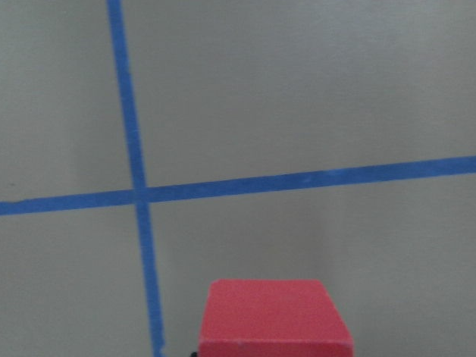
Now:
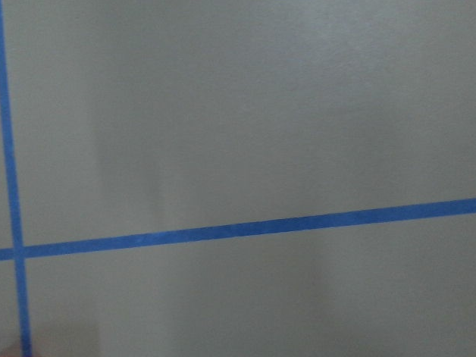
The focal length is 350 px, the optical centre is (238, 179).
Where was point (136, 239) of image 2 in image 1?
[301, 177]
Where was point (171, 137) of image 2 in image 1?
[355, 43]
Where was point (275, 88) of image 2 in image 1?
out of view
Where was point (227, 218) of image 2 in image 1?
[430, 149]
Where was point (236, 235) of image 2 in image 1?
[441, 171]
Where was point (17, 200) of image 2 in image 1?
[139, 129]
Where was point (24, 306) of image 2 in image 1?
[148, 262]
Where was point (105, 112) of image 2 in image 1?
[262, 12]
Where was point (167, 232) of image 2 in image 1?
[344, 167]
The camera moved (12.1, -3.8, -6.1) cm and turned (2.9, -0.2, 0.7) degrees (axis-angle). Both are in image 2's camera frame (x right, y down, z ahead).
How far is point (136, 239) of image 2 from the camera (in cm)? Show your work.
Same point in image 1: (301, 177)
Lens distortion: small
Without the rotation = (301, 177) rotated by (-2.9, 0.2, -0.7) degrees = (302, 194)
Disparity in x = 302 - 136 = 166 px
Pixels from centre = 302 - 238 = 64 px
Depth = (focal length * move right - pixels from centre * move ahead) / disparity = (350 * 12.1 - 64 * (-6.1)) / 166 = (4235 - (-390.4)) / 166 = 4625.4 / 166 = 27.9 cm
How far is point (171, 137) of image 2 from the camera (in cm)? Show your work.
Same point in image 1: (355, 43)
Lens distortion: small
Without the rotation = (355, 43) rotated by (-2.9, 0.2, -0.7) degrees = (353, 61)
Disparity in x = 353 - 171 = 182 px
Pixels from centre = 353 - 238 = 115 px
Depth = (focal length * move right - pixels from centre * move ahead) / disparity = (350 * 12.1 - 115 * (-6.1)) / 182 = (4235 - (-701.5)) / 182 = 4936.5 / 182 = 27.1 cm
